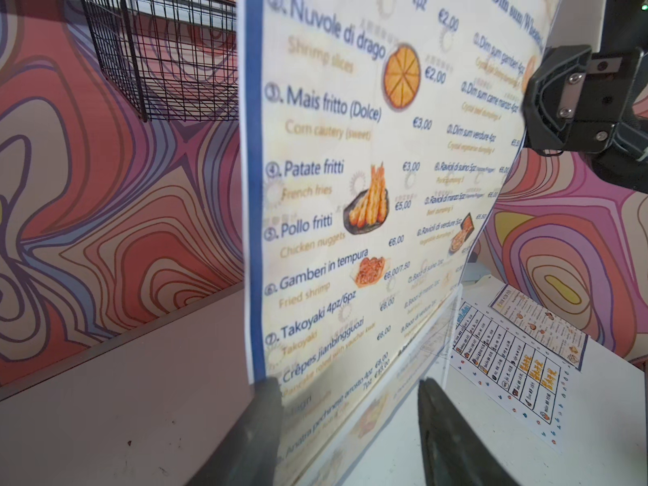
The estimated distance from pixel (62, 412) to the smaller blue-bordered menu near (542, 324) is 0.915 metres.
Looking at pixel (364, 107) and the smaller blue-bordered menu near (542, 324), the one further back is the smaller blue-bordered menu near (542, 324).
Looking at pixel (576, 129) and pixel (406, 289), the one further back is pixel (576, 129).
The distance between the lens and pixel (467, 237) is 0.210 metres.
